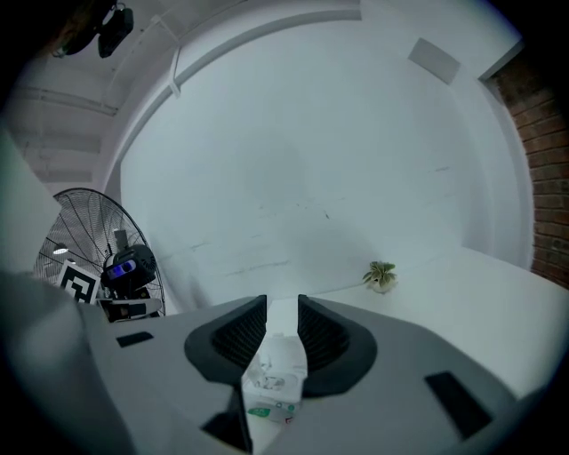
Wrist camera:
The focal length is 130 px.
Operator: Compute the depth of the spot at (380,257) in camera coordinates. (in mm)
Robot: 354 mm.
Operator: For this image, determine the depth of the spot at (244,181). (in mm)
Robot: 422 mm.
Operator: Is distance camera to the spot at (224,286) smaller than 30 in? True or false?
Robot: True.
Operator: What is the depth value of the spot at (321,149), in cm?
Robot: 35.5 cm.
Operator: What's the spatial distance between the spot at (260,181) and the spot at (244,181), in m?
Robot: 0.058 m.
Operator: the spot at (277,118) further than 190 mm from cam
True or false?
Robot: True.
